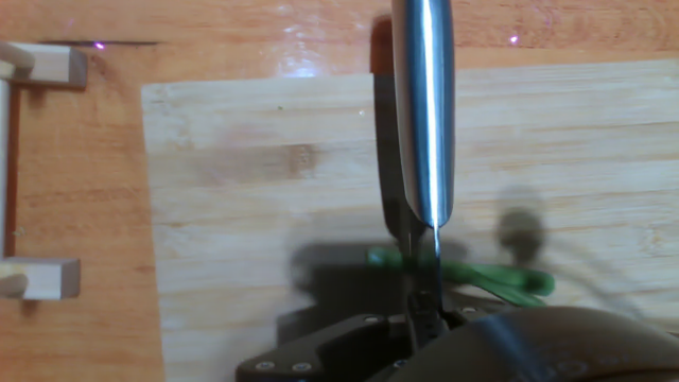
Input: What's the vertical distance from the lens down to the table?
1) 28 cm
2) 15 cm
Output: 1
